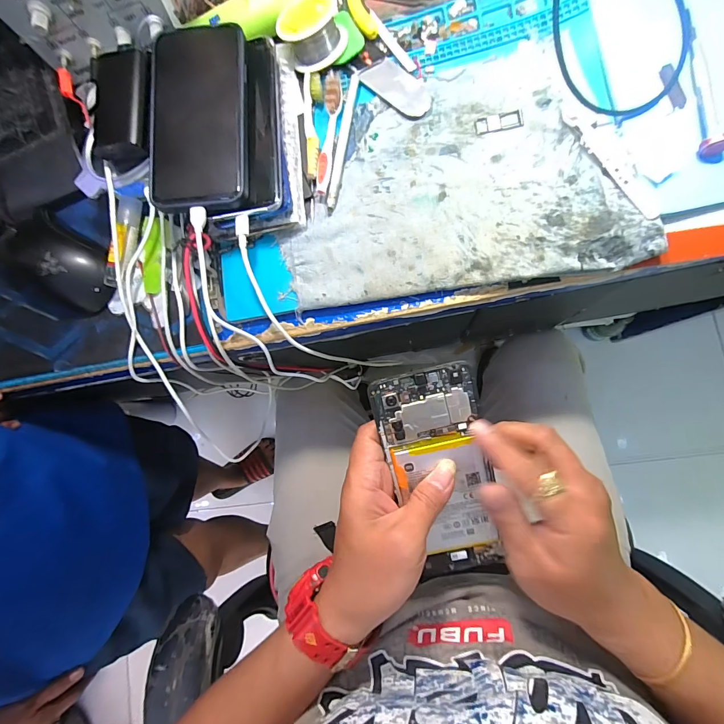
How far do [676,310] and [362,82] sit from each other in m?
0.794

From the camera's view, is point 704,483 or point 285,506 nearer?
point 285,506

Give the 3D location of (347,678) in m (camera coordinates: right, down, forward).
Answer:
(-0.011, 0.247, 0.286)

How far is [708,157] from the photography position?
27.6 centimetres

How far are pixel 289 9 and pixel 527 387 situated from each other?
1.605ft

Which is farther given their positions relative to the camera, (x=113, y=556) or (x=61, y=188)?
(x=113, y=556)

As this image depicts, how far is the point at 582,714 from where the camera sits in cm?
21.8

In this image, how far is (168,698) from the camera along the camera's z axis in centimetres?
39.3

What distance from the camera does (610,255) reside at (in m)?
0.282

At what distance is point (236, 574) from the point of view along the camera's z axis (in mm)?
754

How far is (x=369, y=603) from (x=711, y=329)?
4.108 feet

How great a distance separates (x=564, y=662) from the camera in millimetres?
275

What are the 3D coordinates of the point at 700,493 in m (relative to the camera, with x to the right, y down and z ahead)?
(1.023, 0.399, 1.107)

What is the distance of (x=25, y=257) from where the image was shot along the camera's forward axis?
0.353 m

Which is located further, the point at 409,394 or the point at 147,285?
the point at 147,285

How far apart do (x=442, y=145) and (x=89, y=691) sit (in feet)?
6.262

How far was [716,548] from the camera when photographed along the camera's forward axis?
107.9 centimetres

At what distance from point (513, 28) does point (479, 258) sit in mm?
204

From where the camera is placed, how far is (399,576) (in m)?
0.230

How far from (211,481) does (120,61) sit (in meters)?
1.006

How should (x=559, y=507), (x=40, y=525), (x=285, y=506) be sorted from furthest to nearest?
(x=285, y=506)
(x=40, y=525)
(x=559, y=507)

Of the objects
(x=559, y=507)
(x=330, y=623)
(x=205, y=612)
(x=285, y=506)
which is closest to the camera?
(x=559, y=507)

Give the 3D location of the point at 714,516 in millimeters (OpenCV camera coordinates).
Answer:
(1034, 452, 1073)
